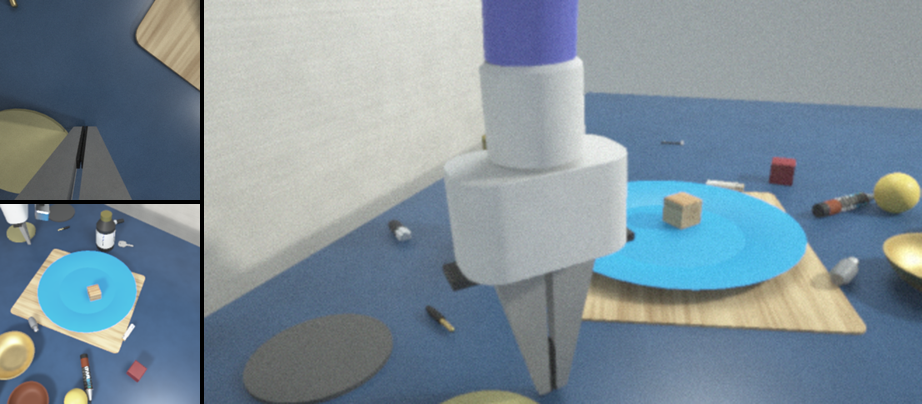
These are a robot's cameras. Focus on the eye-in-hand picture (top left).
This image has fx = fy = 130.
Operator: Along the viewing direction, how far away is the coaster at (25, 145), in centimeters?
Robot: It's 11.2 centimeters away.
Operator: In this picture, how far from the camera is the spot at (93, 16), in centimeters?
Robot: 8.8 centimeters.
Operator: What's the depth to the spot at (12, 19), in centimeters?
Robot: The camera is 8.6 centimeters from the spot at (12, 19).
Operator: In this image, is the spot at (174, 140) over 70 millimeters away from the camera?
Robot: Yes.
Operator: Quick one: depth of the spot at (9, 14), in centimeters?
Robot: Somewhere near 8.5 centimeters.
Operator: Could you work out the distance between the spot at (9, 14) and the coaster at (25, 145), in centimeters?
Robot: My estimate is 10.1 centimeters.
